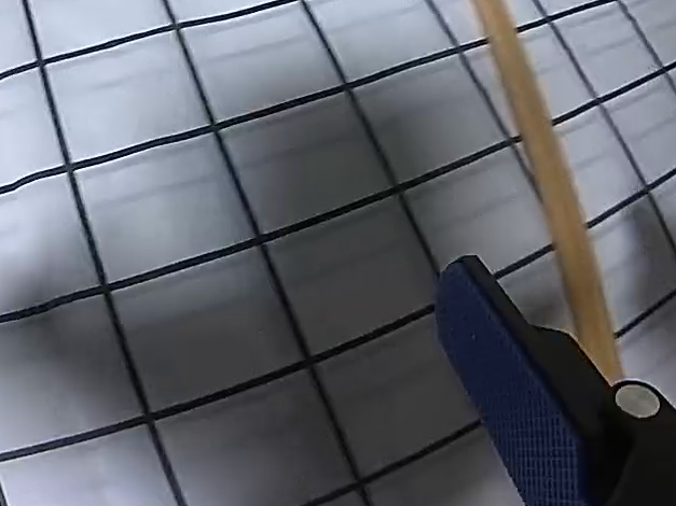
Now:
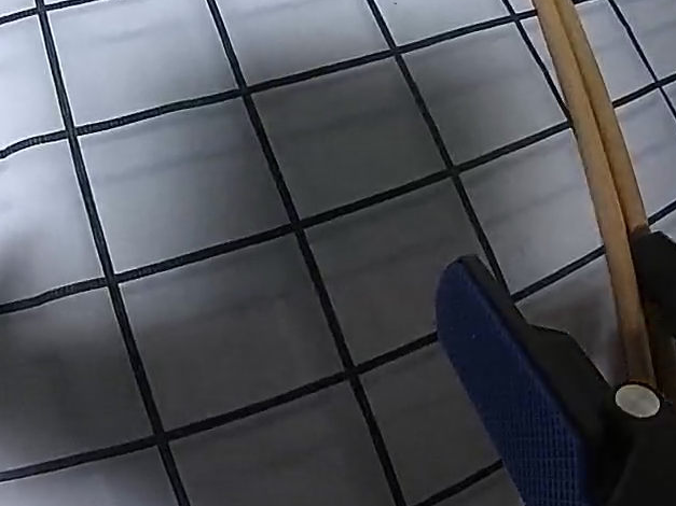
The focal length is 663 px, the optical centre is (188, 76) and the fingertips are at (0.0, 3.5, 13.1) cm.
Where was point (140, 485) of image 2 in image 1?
[131, 458]
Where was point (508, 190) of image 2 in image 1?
[451, 202]
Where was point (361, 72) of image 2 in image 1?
[318, 106]
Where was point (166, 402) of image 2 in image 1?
[152, 388]
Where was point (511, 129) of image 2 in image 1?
[455, 149]
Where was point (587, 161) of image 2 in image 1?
[532, 172]
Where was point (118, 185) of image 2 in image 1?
[109, 210]
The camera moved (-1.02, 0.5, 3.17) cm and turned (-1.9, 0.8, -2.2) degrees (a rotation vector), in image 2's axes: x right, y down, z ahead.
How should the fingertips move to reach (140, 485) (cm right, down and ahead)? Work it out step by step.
Match in image 1: (131, 458)
Lens distortion: noticeable, but triangulation still works here
With the camera's turn undone = (131, 458) rotated by (1.9, -0.8, 2.2) degrees = (109, 427)
Parallax in y = 427 - 485 = -58 px
Pixels from centre = 427 - 76 = 351 px
Depth = (focal length * move down - pixels from centre * move ahead) / parallax = (663 * 0.5 - 351 * 3.17) / (-58) = (331.5 - 1112.67) / (-58) = -781.17 / (-58) = 13.5 cm
Right of the camera ≈ -1.1 cm
Down from the camera ≈ 9.7 cm
Offset = (right, down, depth) - fingertips = (-1.1, 9.7, 13.5) - (0.0, 3.5, 13.1) = (-1.1, 6.2, 0.4) cm
Between the fingers? no
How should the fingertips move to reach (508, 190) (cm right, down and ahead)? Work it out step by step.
Match in image 1: (451, 202)
Lens distortion: too large to triangulate
Depth by eye ≈ 16.7 cm
Right of the camera ≈ 8.9 cm
Down from the camera ≈ 3.1 cm
Offset = (right, down, depth) - fingertips = (8.9, 3.1, 16.7) - (0.0, 3.5, 13.1) = (8.9, -0.4, 3.6) cm
Between the fingers? no
